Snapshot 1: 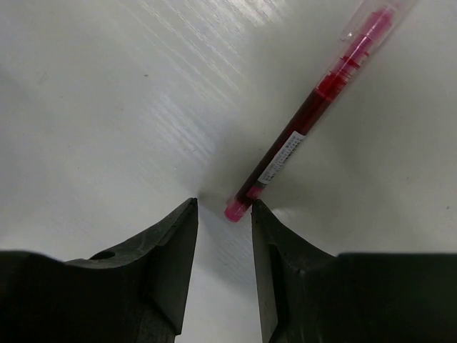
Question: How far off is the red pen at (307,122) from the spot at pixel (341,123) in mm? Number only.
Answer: 15

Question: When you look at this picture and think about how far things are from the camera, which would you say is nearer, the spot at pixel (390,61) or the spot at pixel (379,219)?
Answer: spot at pixel (390,61)

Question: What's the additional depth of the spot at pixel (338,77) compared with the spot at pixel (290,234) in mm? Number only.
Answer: 21

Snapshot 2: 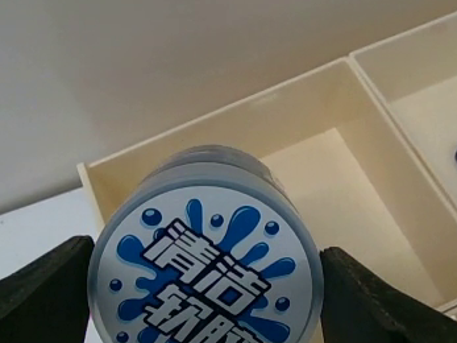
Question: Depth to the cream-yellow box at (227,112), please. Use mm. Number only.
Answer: 294

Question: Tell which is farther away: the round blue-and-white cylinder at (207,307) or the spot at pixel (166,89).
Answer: spot at pixel (166,89)

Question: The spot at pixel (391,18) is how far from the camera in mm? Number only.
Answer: 322

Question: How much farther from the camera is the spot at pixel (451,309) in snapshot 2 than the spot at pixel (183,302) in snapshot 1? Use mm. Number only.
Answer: 117

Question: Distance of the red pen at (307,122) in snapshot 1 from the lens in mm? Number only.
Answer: 125

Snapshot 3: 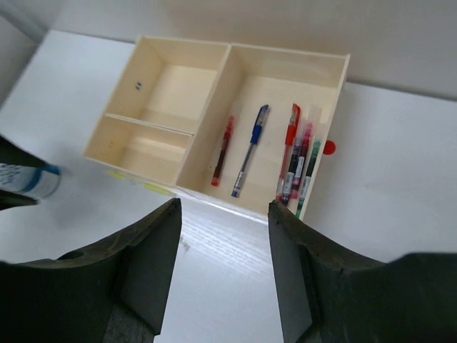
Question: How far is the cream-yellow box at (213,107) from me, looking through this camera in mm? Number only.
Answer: 398

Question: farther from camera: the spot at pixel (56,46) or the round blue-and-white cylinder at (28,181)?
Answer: spot at pixel (56,46)

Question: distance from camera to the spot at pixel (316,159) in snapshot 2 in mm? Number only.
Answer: 350

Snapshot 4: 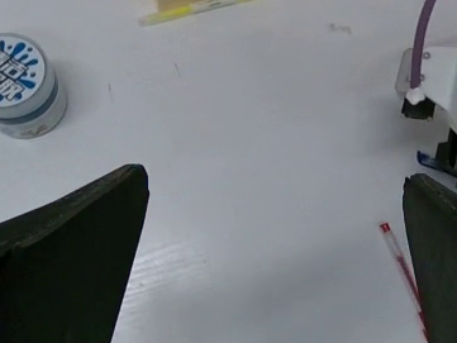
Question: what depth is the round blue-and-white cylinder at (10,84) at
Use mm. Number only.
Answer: 388

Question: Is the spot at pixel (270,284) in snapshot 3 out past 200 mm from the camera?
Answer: Yes

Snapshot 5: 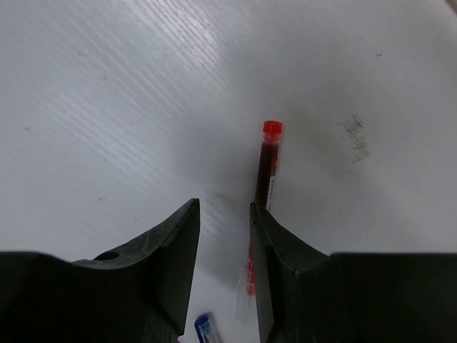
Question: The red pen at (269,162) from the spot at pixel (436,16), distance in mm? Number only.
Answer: 103

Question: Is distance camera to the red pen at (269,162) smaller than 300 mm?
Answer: Yes

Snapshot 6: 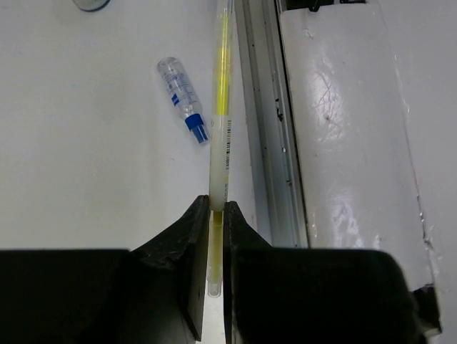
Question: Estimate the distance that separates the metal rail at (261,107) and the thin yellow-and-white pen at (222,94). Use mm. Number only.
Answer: 283

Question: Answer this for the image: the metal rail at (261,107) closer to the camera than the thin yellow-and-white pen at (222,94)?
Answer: No

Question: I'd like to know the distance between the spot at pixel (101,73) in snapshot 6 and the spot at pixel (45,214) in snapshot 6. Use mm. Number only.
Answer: 222

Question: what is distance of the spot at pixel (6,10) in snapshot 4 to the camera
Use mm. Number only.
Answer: 475

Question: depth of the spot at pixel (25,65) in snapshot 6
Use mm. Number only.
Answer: 432

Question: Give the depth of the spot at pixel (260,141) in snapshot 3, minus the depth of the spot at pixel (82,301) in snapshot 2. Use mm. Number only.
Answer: 289

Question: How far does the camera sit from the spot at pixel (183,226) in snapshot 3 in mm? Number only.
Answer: 417

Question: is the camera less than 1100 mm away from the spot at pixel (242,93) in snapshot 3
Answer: Yes

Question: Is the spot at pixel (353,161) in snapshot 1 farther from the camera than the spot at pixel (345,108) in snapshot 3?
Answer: No

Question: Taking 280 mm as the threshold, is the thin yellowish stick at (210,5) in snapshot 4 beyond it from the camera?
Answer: Yes

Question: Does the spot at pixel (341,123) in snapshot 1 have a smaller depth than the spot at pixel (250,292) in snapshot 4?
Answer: Yes

